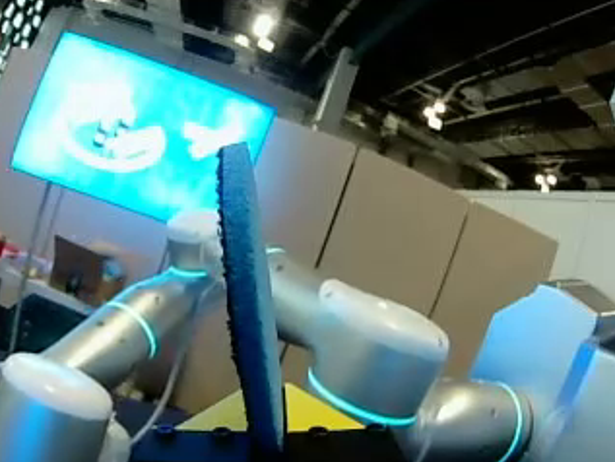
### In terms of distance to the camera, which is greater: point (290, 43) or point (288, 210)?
point (290, 43)

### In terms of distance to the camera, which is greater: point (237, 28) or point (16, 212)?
point (237, 28)

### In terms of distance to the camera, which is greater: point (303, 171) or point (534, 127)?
point (534, 127)

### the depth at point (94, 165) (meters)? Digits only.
1.54

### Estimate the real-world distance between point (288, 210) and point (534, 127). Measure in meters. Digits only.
6.12

